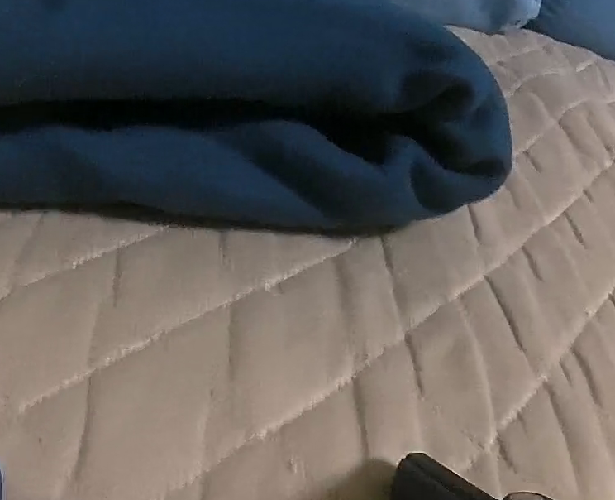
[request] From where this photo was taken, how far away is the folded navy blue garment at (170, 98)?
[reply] Depth: 186mm.
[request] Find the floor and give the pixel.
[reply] No floor in view, so I can't say.
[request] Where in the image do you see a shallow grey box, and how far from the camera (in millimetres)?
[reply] This image doesn't seem to have a shallow grey box in it.
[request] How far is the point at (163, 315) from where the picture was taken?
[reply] It's roughly 178mm from the lens.
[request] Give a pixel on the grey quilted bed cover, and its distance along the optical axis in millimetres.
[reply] (287, 347), 177mm
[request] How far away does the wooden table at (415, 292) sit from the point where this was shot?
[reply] I can't find the wooden table in this picture.
